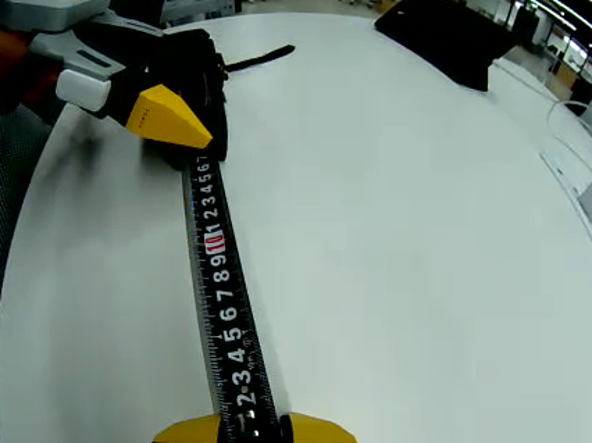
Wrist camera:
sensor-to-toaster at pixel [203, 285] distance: no toaster in this image
